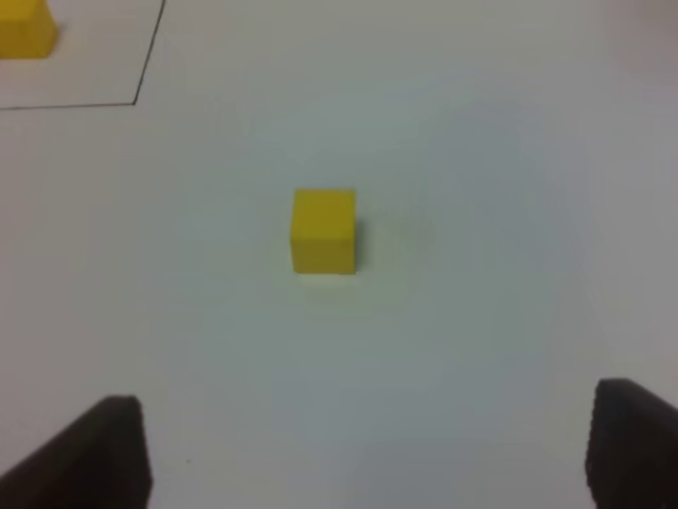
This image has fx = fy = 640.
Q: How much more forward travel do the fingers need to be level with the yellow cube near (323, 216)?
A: 274 mm
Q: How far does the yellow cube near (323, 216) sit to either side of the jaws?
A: 5 mm left
